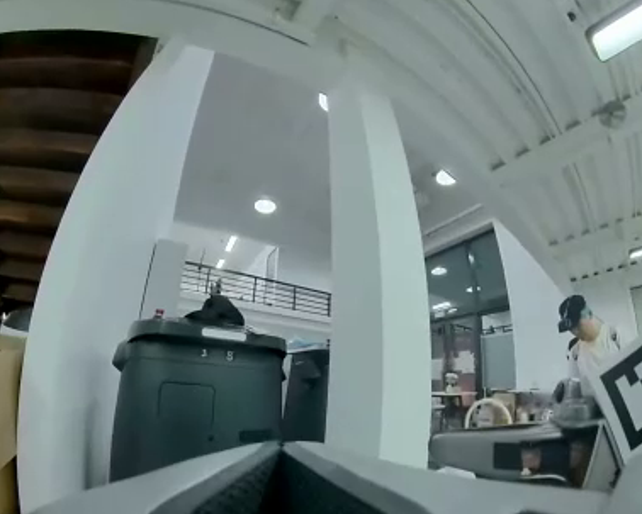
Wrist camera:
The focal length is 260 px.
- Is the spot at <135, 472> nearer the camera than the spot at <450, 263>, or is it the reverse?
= spot at <135, 472>
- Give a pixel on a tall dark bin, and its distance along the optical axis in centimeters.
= <192, 402>, 56.0 cm
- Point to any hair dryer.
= Not visible.
